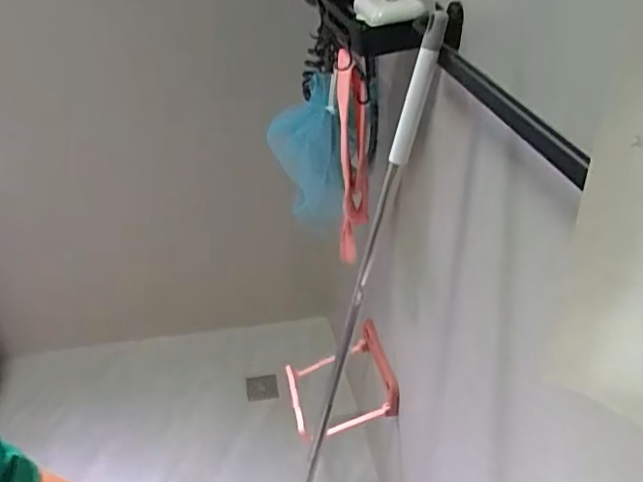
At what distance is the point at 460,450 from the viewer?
1.159 meters

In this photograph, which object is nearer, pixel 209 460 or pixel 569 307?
pixel 569 307

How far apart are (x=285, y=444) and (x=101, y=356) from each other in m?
0.732

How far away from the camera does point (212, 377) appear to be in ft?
6.095

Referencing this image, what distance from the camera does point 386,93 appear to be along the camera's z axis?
96.6 centimetres

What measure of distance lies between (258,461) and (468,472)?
677mm

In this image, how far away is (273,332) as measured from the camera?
1.885m

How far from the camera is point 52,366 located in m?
1.876

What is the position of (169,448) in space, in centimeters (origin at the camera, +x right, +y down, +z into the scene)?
(-43.9, 60.0, 166.3)

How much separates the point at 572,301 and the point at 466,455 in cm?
93.7

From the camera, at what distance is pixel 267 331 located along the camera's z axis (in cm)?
188.9

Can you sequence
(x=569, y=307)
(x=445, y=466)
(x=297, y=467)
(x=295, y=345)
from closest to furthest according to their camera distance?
(x=569, y=307) → (x=445, y=466) → (x=297, y=467) → (x=295, y=345)

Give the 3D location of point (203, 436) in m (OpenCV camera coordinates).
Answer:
(-0.340, 0.562, 1.662)

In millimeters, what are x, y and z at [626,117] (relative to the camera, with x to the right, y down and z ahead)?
(127, -52, 247)

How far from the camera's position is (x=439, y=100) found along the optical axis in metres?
0.819

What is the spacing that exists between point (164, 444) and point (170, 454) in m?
0.034

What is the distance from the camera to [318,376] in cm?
152.4

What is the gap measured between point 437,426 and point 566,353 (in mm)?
927

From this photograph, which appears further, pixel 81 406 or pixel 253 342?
pixel 253 342

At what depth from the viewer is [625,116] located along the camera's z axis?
24.7 centimetres

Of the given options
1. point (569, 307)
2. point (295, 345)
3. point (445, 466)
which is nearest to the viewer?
point (569, 307)

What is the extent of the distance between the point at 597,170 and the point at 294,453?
1475 millimetres

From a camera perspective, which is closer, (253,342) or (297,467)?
(297,467)
